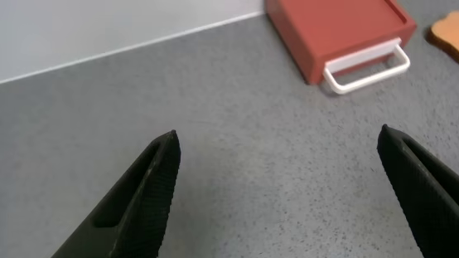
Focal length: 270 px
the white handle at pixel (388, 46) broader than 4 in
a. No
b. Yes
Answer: a.
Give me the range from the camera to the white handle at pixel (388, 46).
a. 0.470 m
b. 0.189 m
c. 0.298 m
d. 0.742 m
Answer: a.
